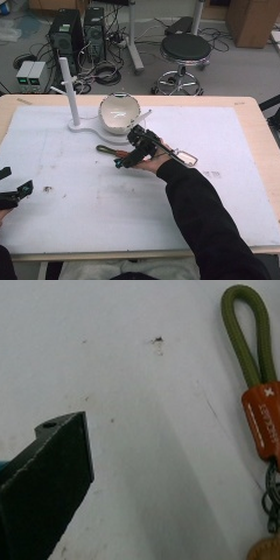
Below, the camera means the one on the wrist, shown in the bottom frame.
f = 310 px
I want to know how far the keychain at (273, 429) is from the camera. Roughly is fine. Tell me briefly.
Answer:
In camera coordinates, the keychain at (273, 429) has a depth of 13 cm.
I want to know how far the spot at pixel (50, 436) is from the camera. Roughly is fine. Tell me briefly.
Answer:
In camera coordinates, the spot at pixel (50, 436) has a depth of 8 cm.
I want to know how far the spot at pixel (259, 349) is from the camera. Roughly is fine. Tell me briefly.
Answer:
In camera coordinates, the spot at pixel (259, 349) has a depth of 15 cm.
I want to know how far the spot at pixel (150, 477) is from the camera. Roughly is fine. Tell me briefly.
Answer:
In camera coordinates, the spot at pixel (150, 477) has a depth of 15 cm.
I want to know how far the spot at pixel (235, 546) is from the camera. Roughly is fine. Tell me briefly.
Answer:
In camera coordinates, the spot at pixel (235, 546) has a depth of 12 cm.
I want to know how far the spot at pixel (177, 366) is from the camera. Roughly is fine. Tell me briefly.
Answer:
In camera coordinates, the spot at pixel (177, 366) has a depth of 16 cm.
